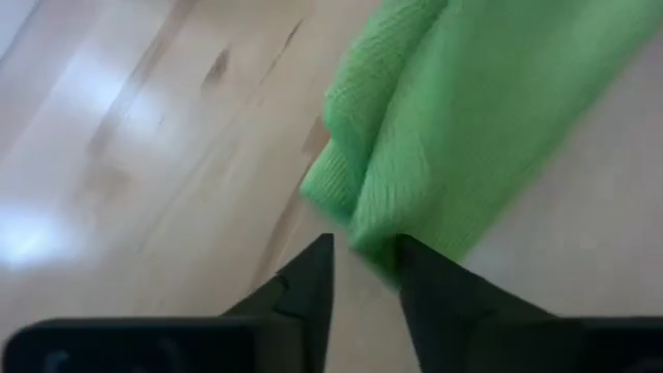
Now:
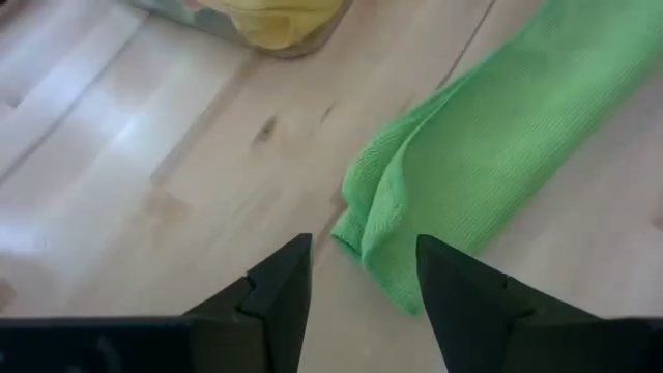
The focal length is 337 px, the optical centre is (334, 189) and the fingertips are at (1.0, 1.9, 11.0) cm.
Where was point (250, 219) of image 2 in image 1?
[205, 181]
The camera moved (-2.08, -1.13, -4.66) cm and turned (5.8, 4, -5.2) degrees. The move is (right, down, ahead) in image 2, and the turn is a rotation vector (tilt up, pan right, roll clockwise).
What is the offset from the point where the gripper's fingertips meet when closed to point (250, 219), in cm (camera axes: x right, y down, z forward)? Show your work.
Same point in image 1: (205, 181)
Lens distortion: small
Corrected for the turn = (205, 181) rotated by (-5.8, -4, 5.2) degrees = (177, 202)
Parallax in x = 177 − 250 = -73 px
Pixels from centre = 177 − 334 = -157 px
Depth = (focal length × move right − pixels from centre × move ahead) / parallax = (337 × (-2.08) − (-157) × (-4.66)) / (-73) = (-700.96 − 731.62) / (-73) = -1432.58 / (-73) = 19.6 cm
Right of the camera = (x − centre x) × depth / focal length = (250 − 334) × 19.6 / 337 = -4.9 cm
Down from the camera = (y − centre y) × depth / focal length = (219 − 189) × 19.6 / 337 = 1.7 cm
Offset = (right, down, depth) − fingertips = (-4.9, 1.7, 19.6) − (1.0, 1.9, 11.0) = (-5.9, -0.2, 8.6) cm
Would closing now pinch that exact spot? no
